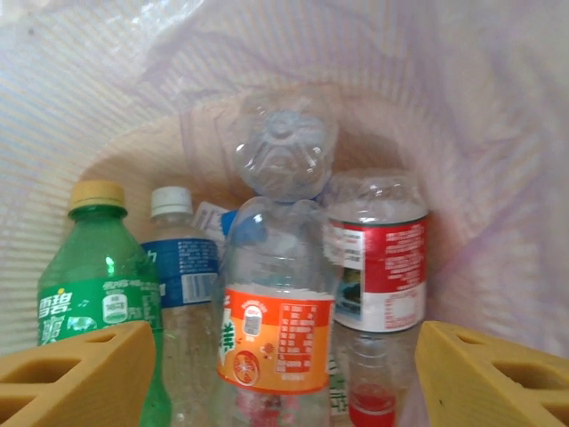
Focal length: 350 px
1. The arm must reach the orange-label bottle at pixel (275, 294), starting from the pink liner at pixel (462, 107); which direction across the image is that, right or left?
left
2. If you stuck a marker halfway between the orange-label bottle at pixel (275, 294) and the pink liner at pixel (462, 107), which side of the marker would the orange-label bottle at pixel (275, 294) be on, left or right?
left
